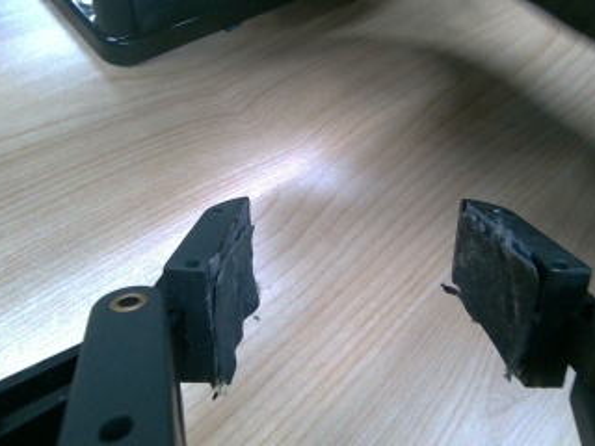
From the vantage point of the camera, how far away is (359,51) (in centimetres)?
24.1

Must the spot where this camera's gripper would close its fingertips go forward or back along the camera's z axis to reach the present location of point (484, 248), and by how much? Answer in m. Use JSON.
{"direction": "back", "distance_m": 0.022}

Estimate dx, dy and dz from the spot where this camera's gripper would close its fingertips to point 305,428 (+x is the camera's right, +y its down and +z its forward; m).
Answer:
(-0.012, 0.069, 0.035)

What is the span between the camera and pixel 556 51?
0.294 metres

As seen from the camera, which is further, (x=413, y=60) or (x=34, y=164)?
(x=413, y=60)

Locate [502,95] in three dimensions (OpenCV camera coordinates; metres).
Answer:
(0.134, -0.083, 0.256)

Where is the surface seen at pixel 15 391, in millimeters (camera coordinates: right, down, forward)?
(-43, 26, 62)

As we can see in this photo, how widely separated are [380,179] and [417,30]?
127 millimetres

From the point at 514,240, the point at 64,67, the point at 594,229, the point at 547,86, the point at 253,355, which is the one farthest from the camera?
the point at 547,86

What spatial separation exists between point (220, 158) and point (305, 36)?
10.2cm

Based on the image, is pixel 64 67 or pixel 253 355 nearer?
pixel 253 355

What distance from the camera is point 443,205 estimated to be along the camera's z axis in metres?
0.205

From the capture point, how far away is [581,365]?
0.070 meters

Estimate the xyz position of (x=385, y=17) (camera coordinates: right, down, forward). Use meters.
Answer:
(0.058, -0.135, 0.261)

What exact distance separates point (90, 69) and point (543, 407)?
0.841 feet

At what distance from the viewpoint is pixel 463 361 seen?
0.563 feet

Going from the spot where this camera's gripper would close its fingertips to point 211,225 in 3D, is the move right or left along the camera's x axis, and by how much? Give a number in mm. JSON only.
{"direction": "left", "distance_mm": 34}

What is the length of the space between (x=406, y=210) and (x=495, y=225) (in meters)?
0.113

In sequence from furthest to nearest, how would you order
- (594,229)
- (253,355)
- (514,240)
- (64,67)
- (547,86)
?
(547,86) > (594,229) > (64,67) > (253,355) > (514,240)

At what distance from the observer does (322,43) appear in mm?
236

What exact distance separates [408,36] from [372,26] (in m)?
0.025

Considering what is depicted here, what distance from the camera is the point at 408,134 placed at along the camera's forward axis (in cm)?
22.1

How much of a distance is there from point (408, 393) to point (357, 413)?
0.023 m

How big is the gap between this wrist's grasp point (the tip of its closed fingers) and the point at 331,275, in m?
0.065

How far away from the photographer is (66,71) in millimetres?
188

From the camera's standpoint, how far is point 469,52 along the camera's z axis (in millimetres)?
267

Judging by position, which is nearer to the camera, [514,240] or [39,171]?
[514,240]
